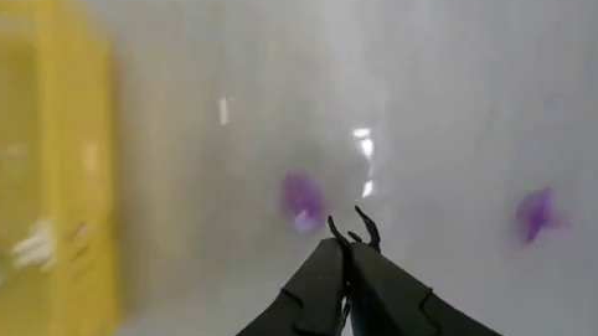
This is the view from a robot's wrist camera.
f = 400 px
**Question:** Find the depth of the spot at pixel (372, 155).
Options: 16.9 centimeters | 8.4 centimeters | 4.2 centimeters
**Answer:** 16.9 centimeters

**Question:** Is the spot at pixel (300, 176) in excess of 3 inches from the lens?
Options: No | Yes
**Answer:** Yes

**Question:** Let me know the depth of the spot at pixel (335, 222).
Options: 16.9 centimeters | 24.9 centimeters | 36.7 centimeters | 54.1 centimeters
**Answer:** 16.9 centimeters

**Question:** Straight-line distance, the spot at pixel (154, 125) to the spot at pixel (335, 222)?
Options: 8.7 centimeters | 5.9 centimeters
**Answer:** 8.7 centimeters

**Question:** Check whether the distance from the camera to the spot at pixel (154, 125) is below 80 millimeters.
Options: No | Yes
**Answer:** No

